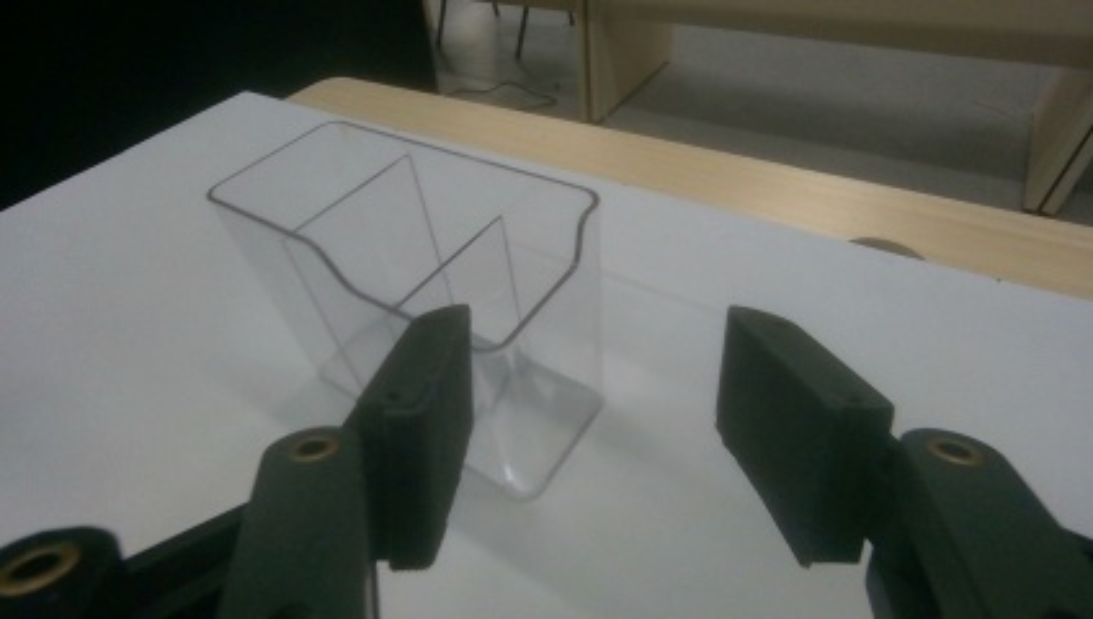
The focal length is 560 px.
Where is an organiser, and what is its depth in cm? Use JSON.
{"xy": [387, 228], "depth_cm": 21.6}
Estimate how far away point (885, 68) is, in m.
1.949
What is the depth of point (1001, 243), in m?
0.319
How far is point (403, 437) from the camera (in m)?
0.068
